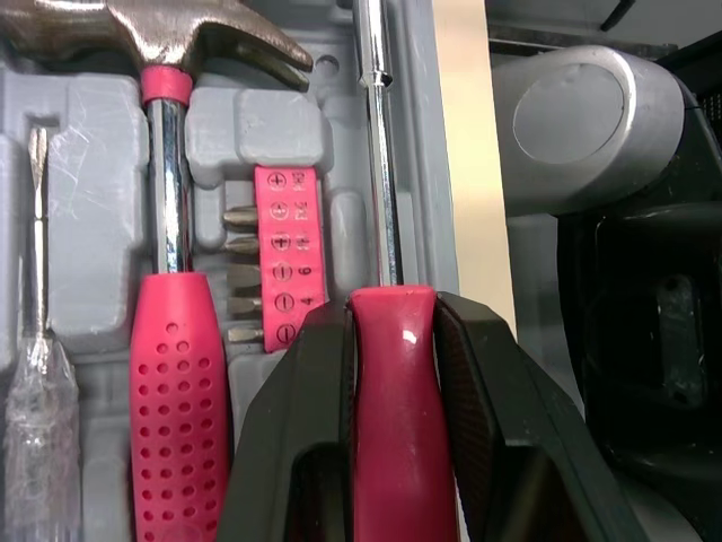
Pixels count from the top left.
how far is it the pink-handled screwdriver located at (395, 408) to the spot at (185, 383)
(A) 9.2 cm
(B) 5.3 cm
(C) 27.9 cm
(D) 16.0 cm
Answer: (B) 5.3 cm
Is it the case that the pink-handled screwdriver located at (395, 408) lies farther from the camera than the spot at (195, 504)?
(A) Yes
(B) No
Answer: (B) No
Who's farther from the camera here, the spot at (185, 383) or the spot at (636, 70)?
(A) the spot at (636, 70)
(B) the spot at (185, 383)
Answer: (A) the spot at (636, 70)
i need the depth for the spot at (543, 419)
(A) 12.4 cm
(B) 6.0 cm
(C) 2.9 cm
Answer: (B) 6.0 cm
